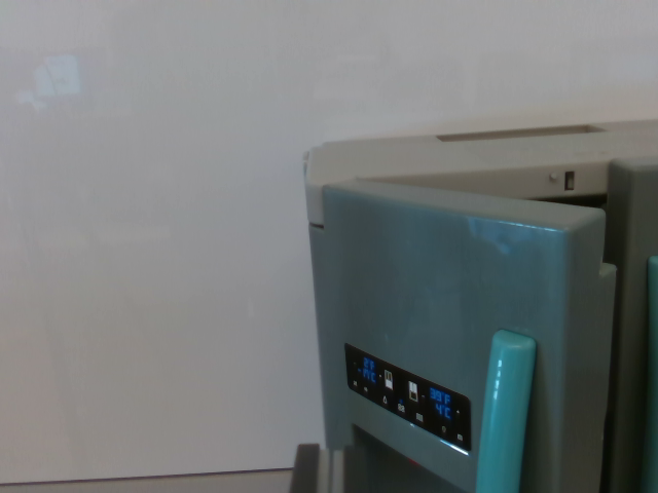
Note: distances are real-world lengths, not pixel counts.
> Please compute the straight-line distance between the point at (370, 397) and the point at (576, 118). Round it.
30 cm.
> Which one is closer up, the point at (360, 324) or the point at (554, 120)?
The point at (360, 324).
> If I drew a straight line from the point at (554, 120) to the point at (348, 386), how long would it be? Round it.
28 cm.
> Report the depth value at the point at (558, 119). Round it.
51 cm.
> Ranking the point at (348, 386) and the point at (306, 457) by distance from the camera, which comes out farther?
The point at (348, 386).
